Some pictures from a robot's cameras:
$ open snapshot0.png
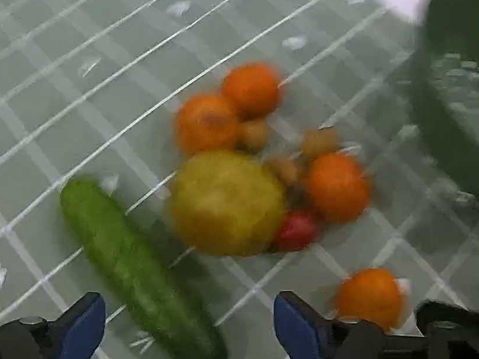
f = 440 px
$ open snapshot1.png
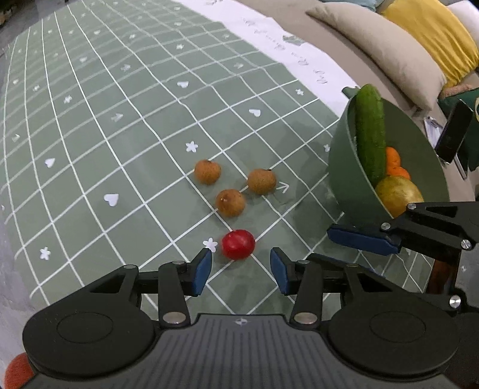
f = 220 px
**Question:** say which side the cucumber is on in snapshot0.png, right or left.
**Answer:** left

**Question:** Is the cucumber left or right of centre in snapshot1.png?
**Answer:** right

